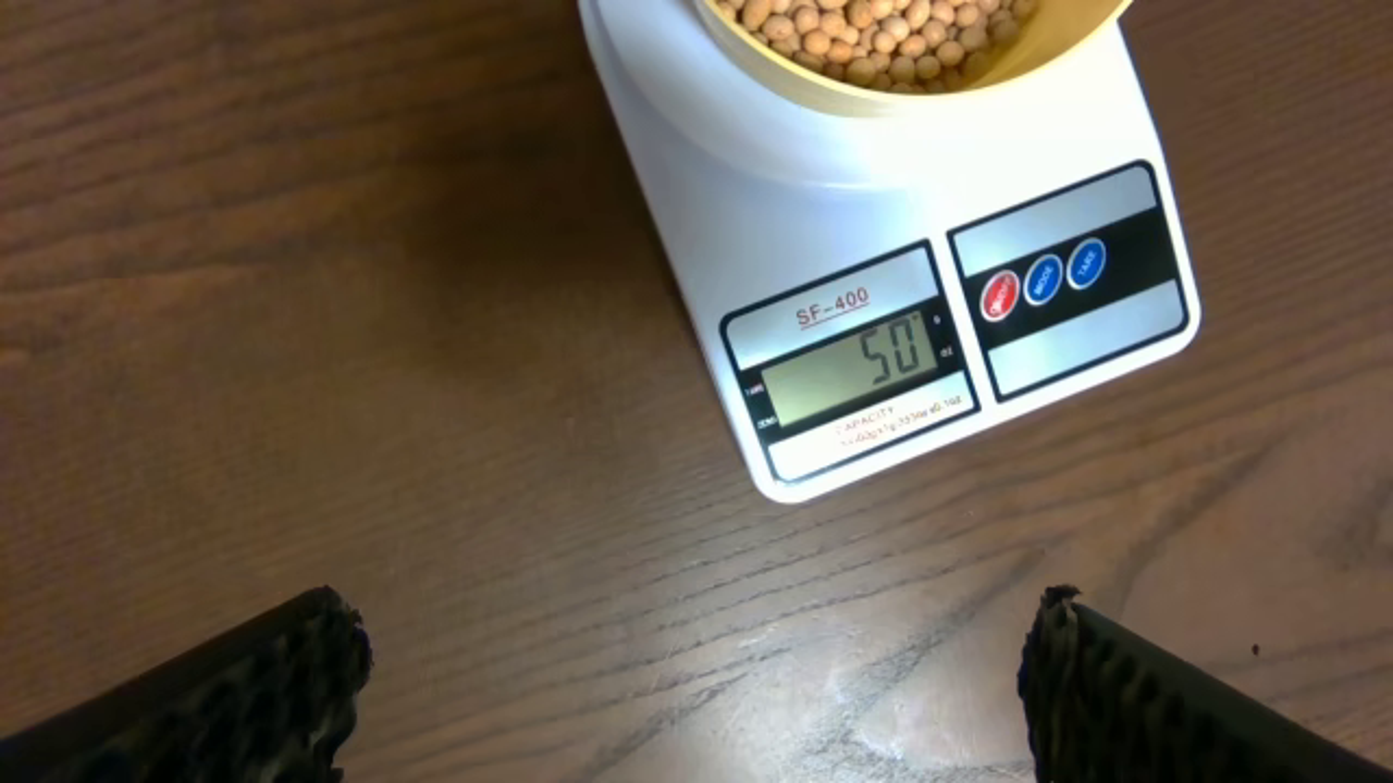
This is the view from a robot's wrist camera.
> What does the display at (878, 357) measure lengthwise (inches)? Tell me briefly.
The object referred to as the display at (878, 357) is roughly 2.0 inches long.
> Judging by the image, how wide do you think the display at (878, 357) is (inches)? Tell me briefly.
The display at (878, 357) is roughly 0.7 inches across.
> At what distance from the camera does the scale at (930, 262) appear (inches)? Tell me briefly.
Along the camera's viewing axis, the scale at (930, 262) is 8.3 inches out.
